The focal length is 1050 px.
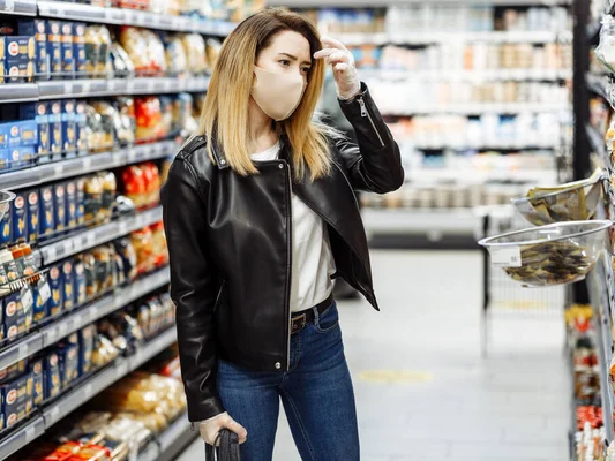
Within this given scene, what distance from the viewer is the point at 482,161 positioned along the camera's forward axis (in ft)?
35.0

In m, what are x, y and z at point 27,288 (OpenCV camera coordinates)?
(-0.98, 0.20, 3.68)

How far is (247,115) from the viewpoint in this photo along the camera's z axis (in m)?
2.76

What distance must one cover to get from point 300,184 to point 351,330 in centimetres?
482

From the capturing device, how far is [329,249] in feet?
9.42

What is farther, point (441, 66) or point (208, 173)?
point (441, 66)

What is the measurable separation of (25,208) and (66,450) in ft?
3.15

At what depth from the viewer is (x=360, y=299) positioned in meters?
8.58

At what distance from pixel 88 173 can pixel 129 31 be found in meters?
0.77

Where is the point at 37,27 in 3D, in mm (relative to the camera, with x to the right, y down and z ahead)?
(-986, -744, 3830)

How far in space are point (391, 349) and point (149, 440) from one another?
2.66 meters

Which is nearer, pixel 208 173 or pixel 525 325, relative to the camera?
pixel 208 173

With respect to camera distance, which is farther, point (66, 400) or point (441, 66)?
point (441, 66)

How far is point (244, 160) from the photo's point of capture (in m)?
2.68

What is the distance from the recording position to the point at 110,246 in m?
4.62

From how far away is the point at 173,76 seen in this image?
527 centimetres

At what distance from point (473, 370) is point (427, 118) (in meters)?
4.89

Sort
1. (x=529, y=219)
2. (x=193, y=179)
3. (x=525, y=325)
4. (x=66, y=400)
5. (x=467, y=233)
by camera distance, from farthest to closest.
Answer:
(x=467, y=233), (x=525, y=325), (x=66, y=400), (x=529, y=219), (x=193, y=179)

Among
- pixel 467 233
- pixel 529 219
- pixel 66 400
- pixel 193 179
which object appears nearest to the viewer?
pixel 193 179

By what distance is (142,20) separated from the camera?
472cm

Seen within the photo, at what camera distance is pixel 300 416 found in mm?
2862

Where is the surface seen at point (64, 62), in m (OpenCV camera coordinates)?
(-0.94, -0.65, 4.06)

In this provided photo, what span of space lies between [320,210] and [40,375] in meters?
1.62
